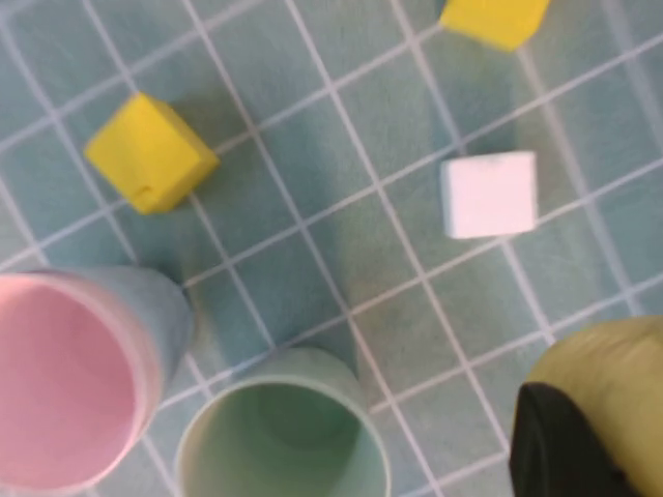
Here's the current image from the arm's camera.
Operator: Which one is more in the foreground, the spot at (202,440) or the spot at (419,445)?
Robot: spot at (202,440)
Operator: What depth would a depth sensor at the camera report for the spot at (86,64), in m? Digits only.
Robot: 0.285
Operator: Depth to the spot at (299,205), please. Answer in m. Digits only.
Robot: 0.289
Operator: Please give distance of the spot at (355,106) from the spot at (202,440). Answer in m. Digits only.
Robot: 0.157
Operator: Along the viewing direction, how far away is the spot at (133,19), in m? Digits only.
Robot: 0.281
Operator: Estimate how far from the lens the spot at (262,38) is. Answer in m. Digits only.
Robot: 0.279
